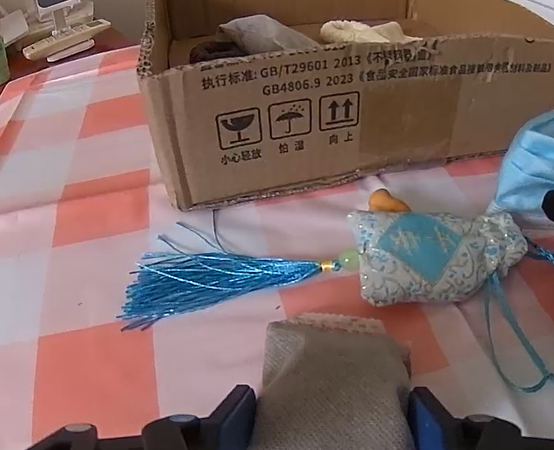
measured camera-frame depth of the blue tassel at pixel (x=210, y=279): 8.0 in.
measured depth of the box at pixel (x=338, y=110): 8.6 in.
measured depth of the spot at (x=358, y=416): 4.9 in.
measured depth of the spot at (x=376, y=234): 7.6 in.
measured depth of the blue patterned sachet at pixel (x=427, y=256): 7.2 in.
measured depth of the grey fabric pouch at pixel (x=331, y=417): 4.9 in.
